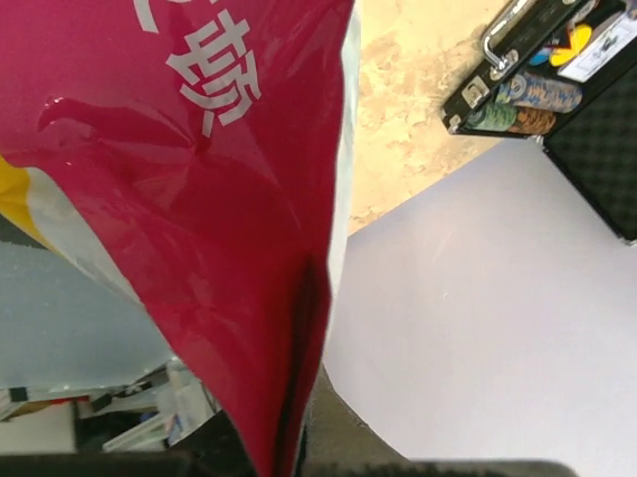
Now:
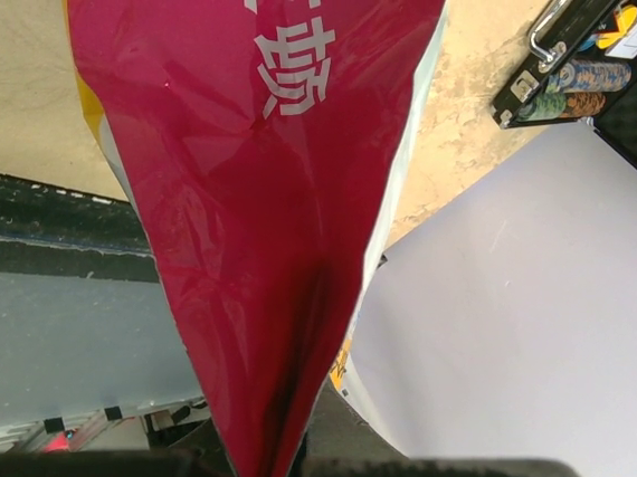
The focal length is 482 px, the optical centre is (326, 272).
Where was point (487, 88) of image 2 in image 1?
[439, 90]
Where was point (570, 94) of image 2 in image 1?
[521, 108]
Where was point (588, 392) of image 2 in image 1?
[512, 411]
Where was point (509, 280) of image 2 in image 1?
[447, 292]
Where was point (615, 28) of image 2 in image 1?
[568, 46]
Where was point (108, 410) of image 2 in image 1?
[13, 390]
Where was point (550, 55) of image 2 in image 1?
[502, 62]
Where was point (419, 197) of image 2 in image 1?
[365, 197]
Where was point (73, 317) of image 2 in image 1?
out of view
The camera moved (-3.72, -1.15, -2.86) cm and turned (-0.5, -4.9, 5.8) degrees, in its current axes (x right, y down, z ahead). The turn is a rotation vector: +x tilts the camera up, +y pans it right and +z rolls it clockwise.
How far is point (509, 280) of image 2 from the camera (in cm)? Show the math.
Same point in image 1: (447, 292)
Lens distortion: small
Corrected for the turn = (447, 292) rotated by (0.5, 4.9, -5.8) degrees = (493, 273)
Disparity in x = 493 − 509 = -16 px
Pixels from centre = 493 − 326 = 167 px
Depth = (focal length × move right − pixels from centre × move ahead) ÷ disparity = (482 × (-3.72) − 167 × (-2.86)) ÷ (-16) = (-1793.04 − (-477.62)) ÷ (-16) = -1315.42 ÷ (-16) = 82.2 cm
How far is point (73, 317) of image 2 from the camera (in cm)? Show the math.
Same point in image 1: out of view, so can't triangulate
Depth ≈ 55.9 cm
